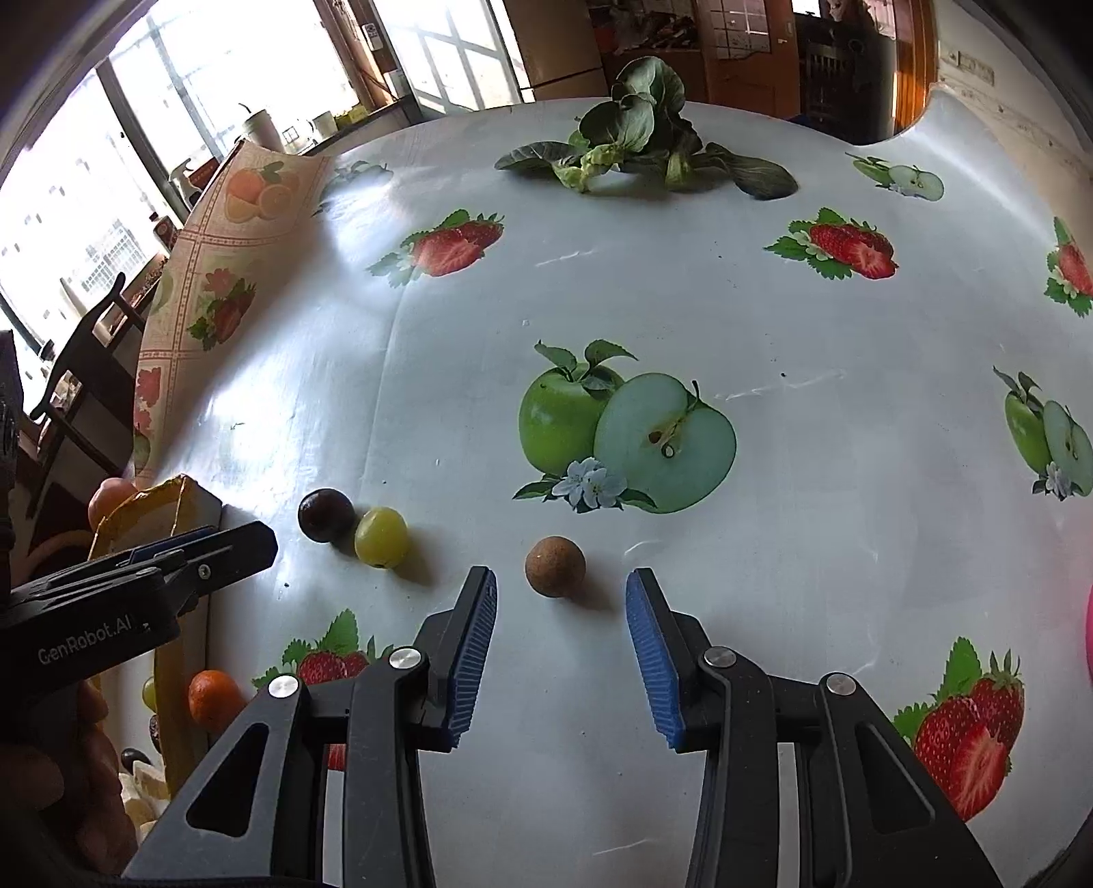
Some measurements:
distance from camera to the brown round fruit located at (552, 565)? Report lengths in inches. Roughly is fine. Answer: 5 in
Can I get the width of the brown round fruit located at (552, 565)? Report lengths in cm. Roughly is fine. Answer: 2 cm
